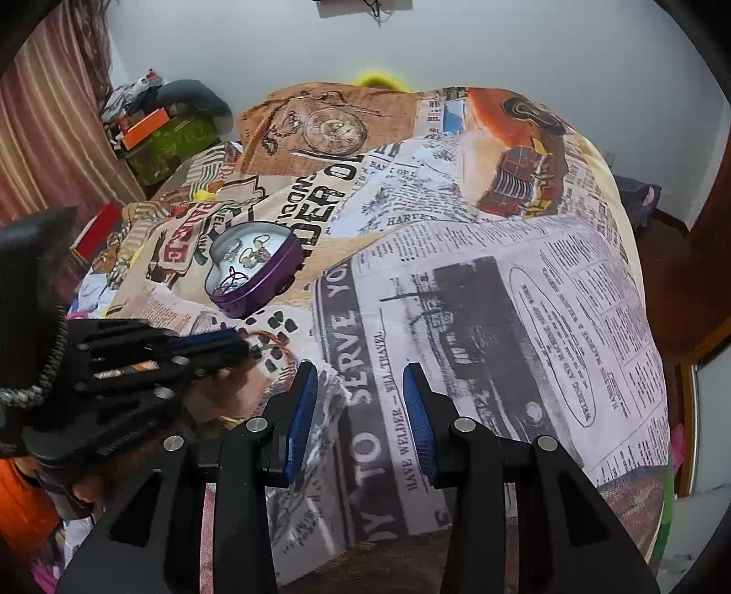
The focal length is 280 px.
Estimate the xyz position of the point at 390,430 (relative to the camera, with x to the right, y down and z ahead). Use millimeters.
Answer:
(18, 66, 134)

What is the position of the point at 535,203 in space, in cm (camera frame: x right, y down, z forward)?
(22.3, -12.2, 28.5)

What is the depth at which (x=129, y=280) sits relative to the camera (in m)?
0.356

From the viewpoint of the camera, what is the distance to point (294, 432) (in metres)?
0.074

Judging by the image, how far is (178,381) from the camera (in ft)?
0.385

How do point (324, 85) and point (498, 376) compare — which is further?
point (324, 85)

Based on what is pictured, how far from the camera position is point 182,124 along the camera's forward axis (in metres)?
1.121

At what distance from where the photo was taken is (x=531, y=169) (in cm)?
34.3

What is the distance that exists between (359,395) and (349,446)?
0.030m

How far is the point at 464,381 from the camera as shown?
15.3cm

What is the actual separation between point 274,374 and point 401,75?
135.9 centimetres

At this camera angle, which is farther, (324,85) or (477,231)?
(324,85)

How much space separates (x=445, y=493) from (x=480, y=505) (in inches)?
3.02

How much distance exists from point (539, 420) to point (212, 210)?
0.429m

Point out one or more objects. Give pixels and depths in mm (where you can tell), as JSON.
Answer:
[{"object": "tin", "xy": [255, 268], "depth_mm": 246}, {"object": "bracelet", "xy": [283, 342]}, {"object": "bedspread", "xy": [503, 297], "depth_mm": 186}, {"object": "curtain", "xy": [50, 137]}]

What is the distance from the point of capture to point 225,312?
9.79 inches

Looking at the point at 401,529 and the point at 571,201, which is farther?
the point at 571,201

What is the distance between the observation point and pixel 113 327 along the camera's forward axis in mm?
133
